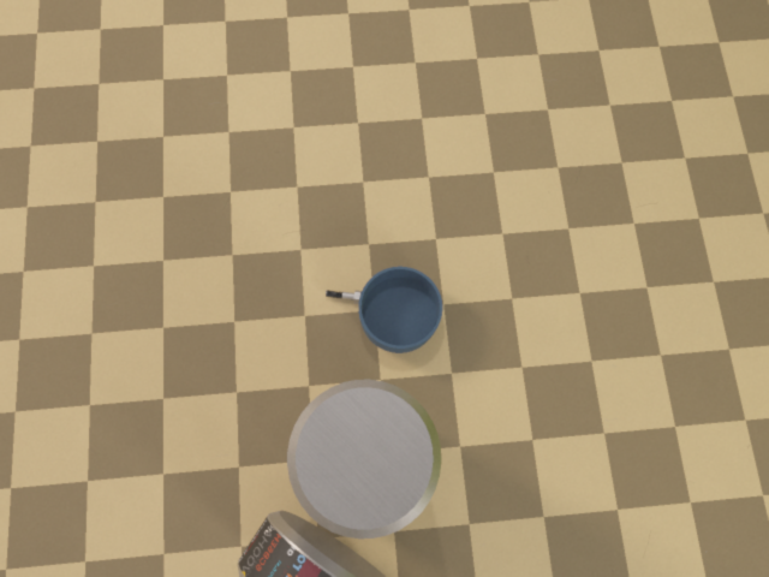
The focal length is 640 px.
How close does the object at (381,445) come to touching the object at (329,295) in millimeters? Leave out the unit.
62
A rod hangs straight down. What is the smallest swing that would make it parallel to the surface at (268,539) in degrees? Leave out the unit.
36
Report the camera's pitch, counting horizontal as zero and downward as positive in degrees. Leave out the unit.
75
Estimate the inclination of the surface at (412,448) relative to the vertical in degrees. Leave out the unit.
90
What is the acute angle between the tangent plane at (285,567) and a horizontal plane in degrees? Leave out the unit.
27
